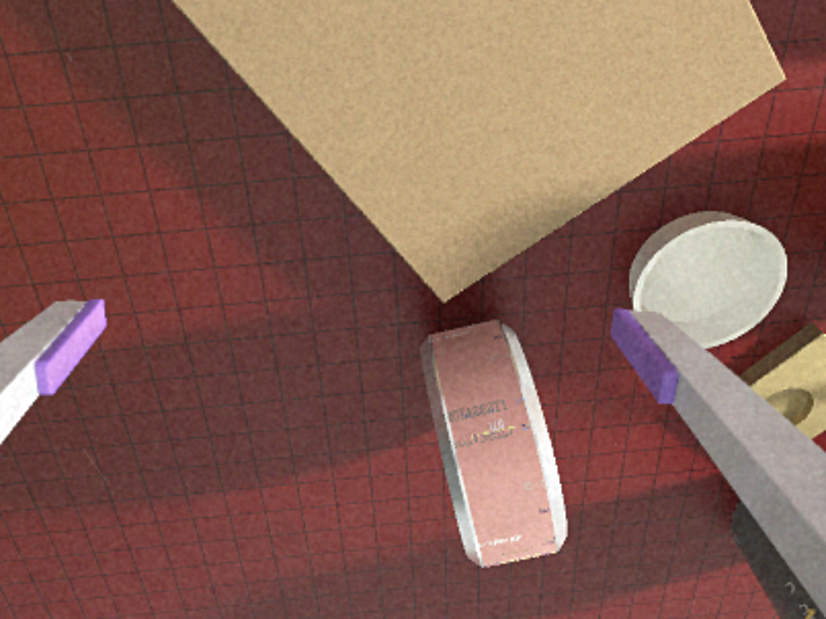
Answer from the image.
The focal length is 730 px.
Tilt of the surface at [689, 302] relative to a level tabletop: 0°
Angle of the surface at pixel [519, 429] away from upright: 43°
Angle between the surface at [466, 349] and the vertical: 4°
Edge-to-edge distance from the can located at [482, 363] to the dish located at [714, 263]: 0.049 metres
